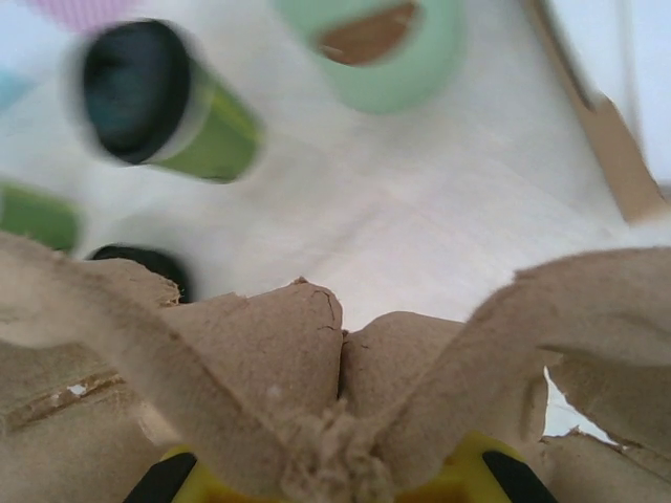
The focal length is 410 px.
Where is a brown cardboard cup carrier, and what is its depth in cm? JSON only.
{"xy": [238, 374], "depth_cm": 6.5}
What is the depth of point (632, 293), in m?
0.065
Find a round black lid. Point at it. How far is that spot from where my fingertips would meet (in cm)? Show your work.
Where the fingertips would meet: at (337, 408), depth ~ 9.3 cm
Round black lid: at (136, 75), depth ~ 23.0 cm
Ahead = object depth - fingertip depth = 23.0 - 9.3 = 13.7 cm
Right of the fingertips ~ -11.0 cm
Down from the fingertips ~ -13.5 cm
Distance = sqrt(ahead**2 + right**2 + down**2) = sqrt(13.7**2 + (-11.0)**2 + (-13.5)**2) = 22.2 cm
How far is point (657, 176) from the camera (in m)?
0.188
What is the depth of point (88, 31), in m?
0.431
